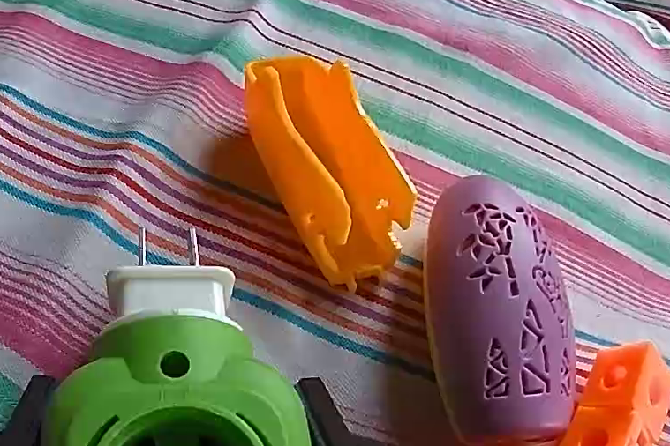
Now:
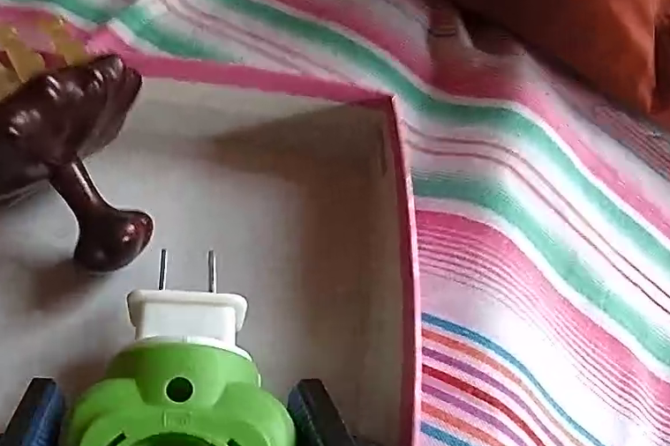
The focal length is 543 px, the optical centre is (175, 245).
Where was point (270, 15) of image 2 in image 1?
out of view
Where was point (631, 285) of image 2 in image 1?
out of view
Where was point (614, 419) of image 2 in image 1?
out of view
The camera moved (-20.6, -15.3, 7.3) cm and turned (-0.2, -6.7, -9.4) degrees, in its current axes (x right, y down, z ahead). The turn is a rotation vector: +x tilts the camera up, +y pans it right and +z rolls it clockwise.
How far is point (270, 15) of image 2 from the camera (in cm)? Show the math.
Same point in image 1: out of view, so can't triangulate
Estimated depth ≈ 22.7 cm
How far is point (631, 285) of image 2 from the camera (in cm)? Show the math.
Same point in image 1: out of view, so can't triangulate
Estimated depth ≈ 15.1 cm
